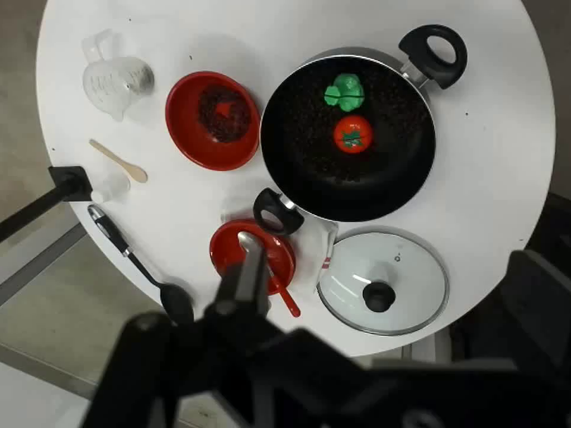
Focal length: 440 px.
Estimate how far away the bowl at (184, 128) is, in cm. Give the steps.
Actual size ≈ 16.2 cm
Opposite edges: (212, 71), (212, 169)
Size in pixels = 169 - 71 = 98 px
Distance from the camera = focal length × actual size / size in pixels = 440 × 16.2 / 98 = 72.7 cm
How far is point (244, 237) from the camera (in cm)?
78.2
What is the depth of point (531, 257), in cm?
14.9
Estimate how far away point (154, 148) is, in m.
0.809
